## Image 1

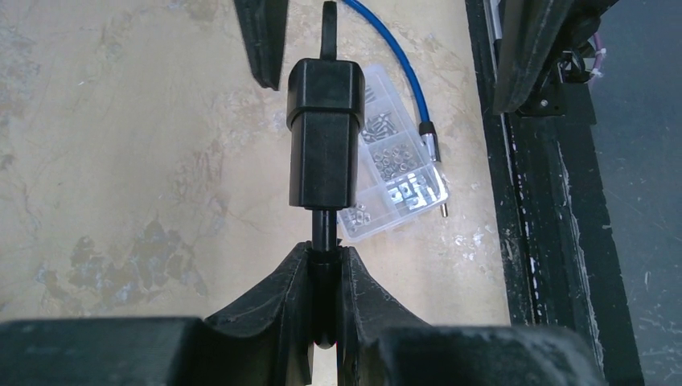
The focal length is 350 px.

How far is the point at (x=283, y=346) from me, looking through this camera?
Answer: around 0.069 m
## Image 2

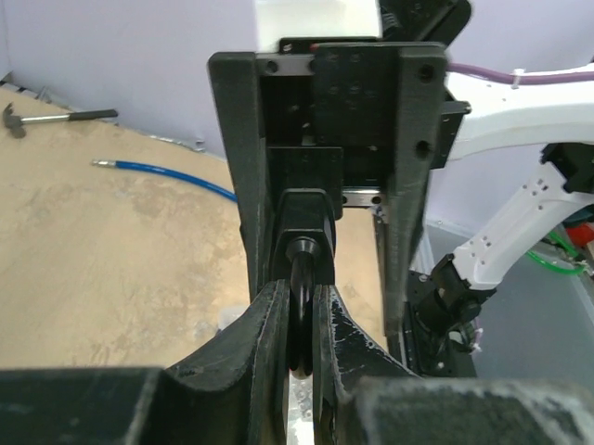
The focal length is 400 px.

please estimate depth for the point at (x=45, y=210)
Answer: around 0.562 m
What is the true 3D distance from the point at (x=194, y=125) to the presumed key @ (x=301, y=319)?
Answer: around 0.738 m
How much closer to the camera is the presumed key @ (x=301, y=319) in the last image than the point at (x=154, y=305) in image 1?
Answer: 0.304 m
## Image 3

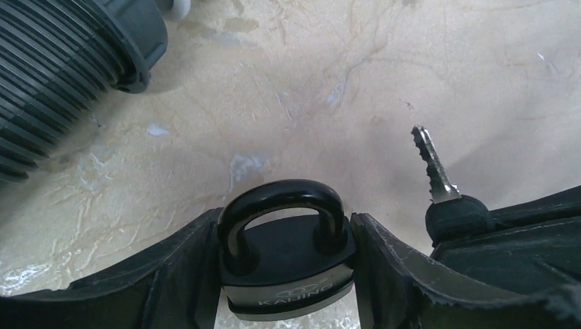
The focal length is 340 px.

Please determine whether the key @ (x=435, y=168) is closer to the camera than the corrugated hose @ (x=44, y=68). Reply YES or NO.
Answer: NO
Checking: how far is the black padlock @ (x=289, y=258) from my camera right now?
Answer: around 0.114 m
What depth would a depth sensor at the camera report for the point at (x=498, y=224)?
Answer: around 0.134 m
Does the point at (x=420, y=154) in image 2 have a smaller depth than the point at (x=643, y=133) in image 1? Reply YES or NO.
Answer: YES
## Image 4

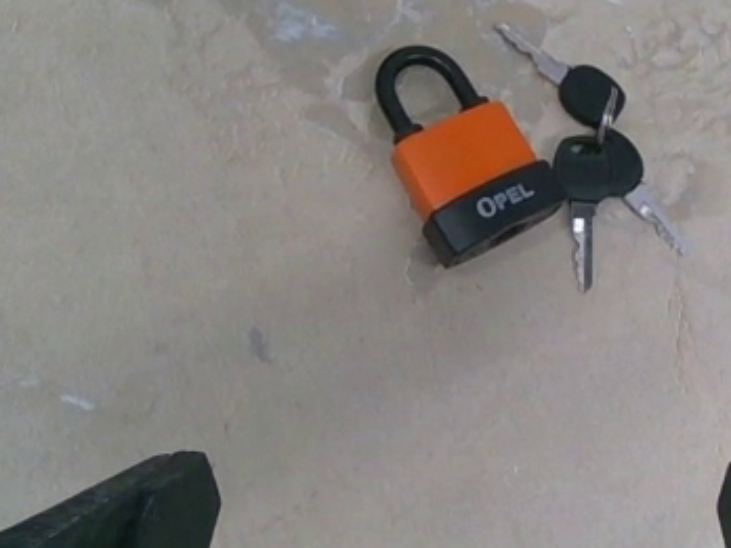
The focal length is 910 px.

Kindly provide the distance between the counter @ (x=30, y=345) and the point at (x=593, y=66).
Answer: around 0.212 m
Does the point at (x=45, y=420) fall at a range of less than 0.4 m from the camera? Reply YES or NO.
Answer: YES
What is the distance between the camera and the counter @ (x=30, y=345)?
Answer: around 0.276 m
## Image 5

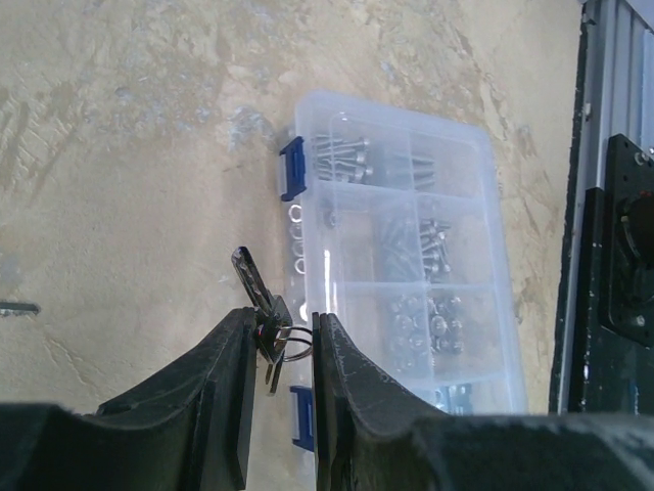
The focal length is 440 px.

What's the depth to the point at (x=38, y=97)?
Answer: around 0.197 m
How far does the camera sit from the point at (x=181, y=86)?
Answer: around 0.234 m
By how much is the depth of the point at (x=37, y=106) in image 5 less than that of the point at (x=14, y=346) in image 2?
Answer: 0.245 m
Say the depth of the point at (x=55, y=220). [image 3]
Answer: around 0.149 m
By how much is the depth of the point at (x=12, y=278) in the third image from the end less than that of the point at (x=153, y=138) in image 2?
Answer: 0.594 m
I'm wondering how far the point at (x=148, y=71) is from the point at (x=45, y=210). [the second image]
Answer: around 0.299 m
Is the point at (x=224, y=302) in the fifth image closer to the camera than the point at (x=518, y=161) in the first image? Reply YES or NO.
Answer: YES
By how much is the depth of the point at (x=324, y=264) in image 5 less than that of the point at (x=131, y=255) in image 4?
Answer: 0.073 m
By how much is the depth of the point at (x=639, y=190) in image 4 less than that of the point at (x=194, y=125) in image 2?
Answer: 0.459 m
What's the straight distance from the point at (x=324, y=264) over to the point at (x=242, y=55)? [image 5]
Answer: around 0.137 m
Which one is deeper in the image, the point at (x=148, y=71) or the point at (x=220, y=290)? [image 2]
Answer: the point at (x=148, y=71)
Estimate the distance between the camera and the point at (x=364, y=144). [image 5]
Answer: around 0.234 m
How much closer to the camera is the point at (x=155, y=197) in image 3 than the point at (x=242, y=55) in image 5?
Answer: 0.095 m
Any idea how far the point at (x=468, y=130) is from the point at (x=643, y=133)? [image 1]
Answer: around 0.249 m
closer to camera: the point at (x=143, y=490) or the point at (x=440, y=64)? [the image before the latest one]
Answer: the point at (x=143, y=490)
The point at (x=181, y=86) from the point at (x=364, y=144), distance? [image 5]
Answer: around 0.104 m
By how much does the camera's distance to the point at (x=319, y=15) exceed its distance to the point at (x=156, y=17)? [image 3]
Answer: around 0.076 m
